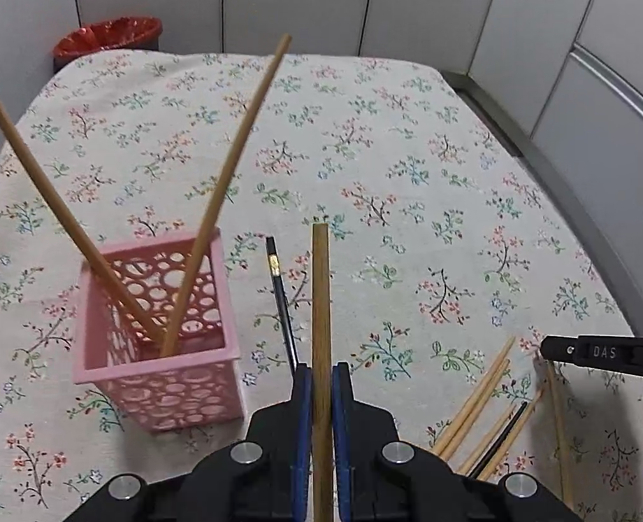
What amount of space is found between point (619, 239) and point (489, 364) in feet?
2.297

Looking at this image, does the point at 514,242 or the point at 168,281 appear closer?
the point at 168,281

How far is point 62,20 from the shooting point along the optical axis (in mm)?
652

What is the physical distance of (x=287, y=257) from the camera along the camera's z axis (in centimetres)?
31.7

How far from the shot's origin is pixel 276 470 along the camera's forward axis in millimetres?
70

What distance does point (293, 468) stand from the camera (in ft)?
0.228

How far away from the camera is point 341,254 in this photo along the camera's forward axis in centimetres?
32.4

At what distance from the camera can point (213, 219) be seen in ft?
0.612

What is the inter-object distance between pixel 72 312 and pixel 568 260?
0.459 meters

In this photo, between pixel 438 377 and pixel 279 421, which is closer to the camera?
pixel 279 421

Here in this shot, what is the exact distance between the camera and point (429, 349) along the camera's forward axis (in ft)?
0.907

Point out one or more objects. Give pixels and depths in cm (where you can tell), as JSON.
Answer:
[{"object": "pink basket", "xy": [164, 382]}, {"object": "wooden chopstick", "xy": [320, 319], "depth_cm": 13.1}, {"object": "floral worktop", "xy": [394, 166], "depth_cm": 40.5}]

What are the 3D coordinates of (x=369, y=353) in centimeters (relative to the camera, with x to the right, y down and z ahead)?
(3.4, 6.5, 27.0)

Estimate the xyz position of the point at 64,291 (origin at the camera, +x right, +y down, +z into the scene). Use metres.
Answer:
(-0.208, 0.022, 0.268)

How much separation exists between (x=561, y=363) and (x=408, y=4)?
1.064 metres

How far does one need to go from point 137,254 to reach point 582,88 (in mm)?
983

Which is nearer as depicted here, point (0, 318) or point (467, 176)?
point (0, 318)

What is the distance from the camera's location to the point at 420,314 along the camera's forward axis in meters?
0.295
